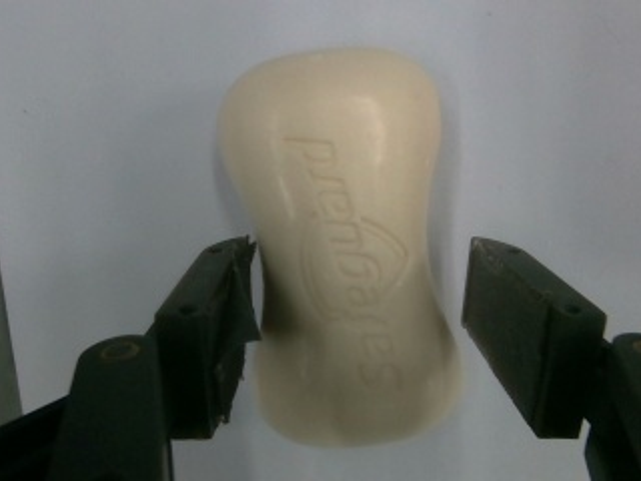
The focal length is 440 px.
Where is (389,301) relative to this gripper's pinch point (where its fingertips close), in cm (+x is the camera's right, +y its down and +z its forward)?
(0.7, 0.8, -1.1)

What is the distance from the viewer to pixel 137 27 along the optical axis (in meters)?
0.12

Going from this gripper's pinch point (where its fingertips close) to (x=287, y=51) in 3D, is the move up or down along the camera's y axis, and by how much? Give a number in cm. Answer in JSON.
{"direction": "up", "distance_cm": 5.7}

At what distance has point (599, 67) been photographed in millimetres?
117

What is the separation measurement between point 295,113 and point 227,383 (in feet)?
0.18

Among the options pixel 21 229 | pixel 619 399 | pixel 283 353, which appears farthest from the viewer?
pixel 21 229

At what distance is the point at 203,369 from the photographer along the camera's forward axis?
68mm

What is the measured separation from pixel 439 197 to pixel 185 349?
0.271ft

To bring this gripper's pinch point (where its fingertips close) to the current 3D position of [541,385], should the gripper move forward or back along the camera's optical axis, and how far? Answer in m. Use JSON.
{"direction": "back", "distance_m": 0.041}

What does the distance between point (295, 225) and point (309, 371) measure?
35 mm

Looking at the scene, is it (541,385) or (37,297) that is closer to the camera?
(541,385)

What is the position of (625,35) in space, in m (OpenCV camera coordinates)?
(0.082, -0.055, 0.116)

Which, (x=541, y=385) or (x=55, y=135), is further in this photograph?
(x=55, y=135)

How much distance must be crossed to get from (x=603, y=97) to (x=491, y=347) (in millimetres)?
81

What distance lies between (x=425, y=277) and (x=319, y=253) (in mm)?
28

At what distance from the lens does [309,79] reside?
95mm

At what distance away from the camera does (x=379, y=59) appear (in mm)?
100

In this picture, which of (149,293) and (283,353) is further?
(149,293)

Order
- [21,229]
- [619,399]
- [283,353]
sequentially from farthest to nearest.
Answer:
[21,229]
[283,353]
[619,399]

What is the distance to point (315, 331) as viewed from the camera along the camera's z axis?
0.335ft

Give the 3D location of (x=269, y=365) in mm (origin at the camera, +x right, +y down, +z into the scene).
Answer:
(-12, 29, 102)

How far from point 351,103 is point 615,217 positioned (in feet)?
0.28

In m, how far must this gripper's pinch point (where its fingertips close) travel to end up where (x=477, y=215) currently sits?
0.04

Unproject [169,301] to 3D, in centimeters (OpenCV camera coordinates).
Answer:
(-2.5, 1.0, 7.1)

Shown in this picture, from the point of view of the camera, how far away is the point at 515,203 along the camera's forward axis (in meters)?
0.12

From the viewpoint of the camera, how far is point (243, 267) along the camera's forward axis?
0.09 m

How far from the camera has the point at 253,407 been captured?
0.13 metres
